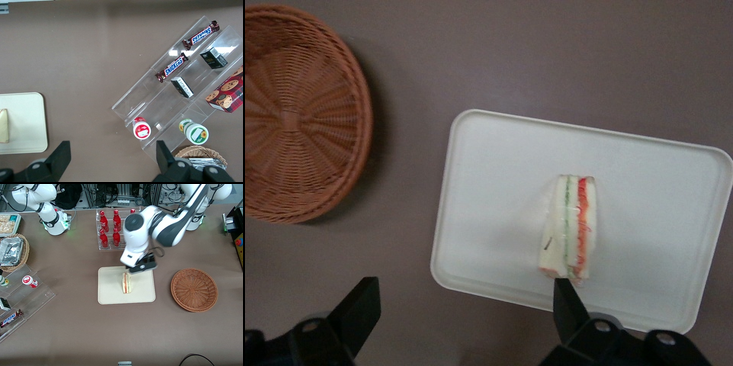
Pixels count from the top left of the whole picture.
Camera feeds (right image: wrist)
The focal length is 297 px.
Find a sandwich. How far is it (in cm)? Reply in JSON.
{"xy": [572, 228], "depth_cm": 40.5}
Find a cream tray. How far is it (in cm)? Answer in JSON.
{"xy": [497, 183], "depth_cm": 42.7}
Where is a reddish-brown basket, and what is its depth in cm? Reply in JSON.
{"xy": [290, 115], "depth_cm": 44.3}
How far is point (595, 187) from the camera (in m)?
0.409
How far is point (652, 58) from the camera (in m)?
0.387
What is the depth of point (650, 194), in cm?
40.3
